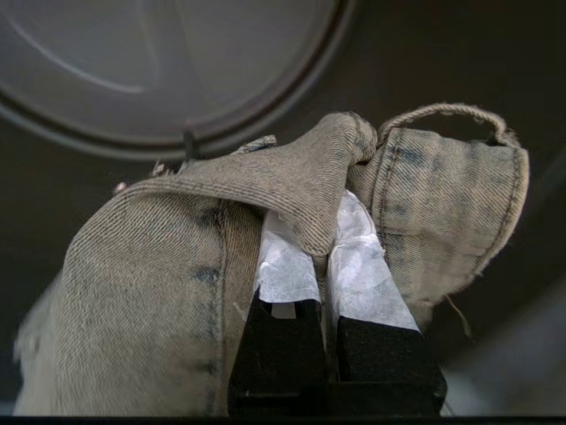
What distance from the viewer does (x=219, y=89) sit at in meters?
0.64

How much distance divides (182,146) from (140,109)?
89 mm

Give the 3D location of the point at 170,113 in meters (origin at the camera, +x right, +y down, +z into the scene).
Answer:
(-0.191, -0.167, 0.644)

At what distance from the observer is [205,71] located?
62.8 cm

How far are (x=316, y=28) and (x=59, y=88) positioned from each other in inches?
16.57

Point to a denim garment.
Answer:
(150, 284)

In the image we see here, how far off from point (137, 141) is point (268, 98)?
0.23 m

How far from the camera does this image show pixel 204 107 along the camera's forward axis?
651mm

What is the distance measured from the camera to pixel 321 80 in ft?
2.09

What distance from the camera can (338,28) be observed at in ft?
2.03

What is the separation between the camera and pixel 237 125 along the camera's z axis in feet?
2.14

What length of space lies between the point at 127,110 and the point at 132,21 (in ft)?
0.44

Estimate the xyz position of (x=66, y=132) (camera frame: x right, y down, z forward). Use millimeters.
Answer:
(-341, -126, 598)

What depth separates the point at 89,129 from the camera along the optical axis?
613mm

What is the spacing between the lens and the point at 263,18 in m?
0.61
